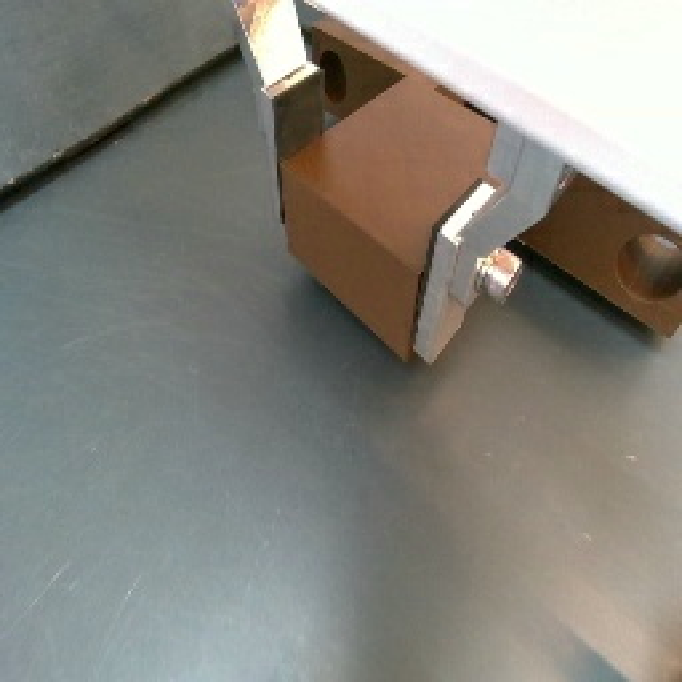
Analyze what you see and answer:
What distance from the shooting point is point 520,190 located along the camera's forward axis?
9.6cm

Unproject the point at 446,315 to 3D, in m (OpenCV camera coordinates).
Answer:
(0.035, -0.007, 0.129)

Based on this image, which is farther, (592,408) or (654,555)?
(592,408)

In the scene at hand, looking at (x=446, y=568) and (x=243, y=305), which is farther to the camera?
(x=243, y=305)

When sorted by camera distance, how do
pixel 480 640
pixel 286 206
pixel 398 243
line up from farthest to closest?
pixel 286 206, pixel 398 243, pixel 480 640

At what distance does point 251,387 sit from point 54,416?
2.62 inches

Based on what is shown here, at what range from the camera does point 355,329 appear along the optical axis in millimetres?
156

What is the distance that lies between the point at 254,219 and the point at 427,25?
12.6 cm

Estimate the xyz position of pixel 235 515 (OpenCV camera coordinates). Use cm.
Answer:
(-2.8, 3.8, 12.2)

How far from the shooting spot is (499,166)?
0.097 metres

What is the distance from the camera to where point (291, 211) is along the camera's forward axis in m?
0.158

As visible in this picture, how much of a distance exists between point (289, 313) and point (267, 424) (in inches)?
1.48

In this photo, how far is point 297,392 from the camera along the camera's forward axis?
0.142m

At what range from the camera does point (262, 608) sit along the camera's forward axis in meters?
0.109

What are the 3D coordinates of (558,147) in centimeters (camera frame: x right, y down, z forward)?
(3.6, -2.4, 6.7)

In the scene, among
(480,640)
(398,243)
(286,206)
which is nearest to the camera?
(480,640)

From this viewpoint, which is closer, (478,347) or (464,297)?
(464,297)

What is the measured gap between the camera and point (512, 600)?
0.109 m

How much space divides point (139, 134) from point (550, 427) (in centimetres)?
22.6

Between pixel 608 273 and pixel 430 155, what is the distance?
2.98 inches

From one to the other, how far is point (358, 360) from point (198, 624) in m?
0.078

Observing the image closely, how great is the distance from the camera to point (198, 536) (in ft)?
0.390

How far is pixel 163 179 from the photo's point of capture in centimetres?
20.5
